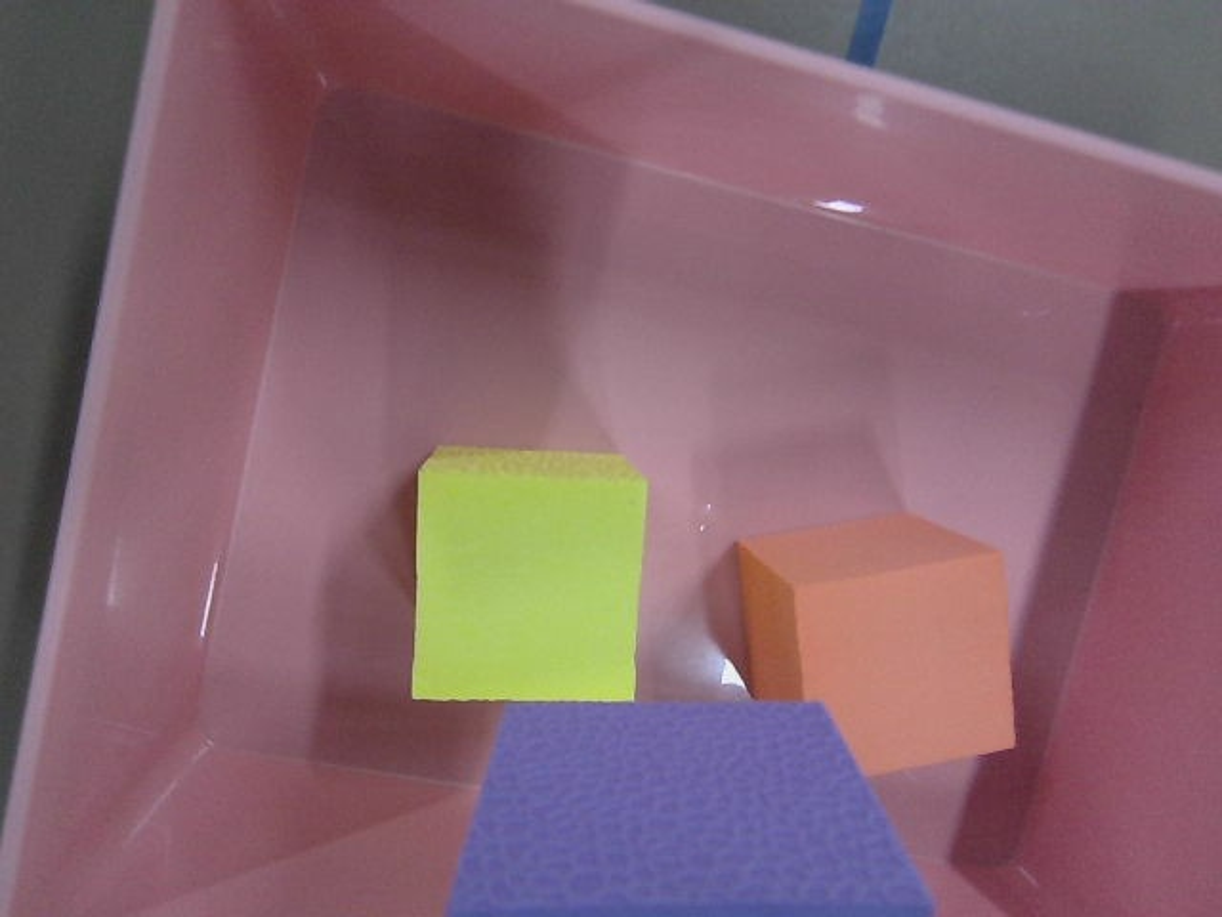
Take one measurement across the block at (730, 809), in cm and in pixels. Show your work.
Real size ≈ 5.0 cm
Edge pixels: (478, 809), (881, 809)
Apparent size = 881 - 478 = 403 px
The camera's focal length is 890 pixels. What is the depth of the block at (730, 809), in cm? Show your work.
Distance = focal length · real size / apparent size = 890 · 5.0 / 403 = 11.0 cm
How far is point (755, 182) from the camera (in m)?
0.283
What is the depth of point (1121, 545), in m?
0.319
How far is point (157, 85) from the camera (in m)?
0.178
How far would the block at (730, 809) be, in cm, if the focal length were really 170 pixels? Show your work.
Distance = focal length · real size / apparent size = 170 · 5.0 / 403 = 2.1 cm
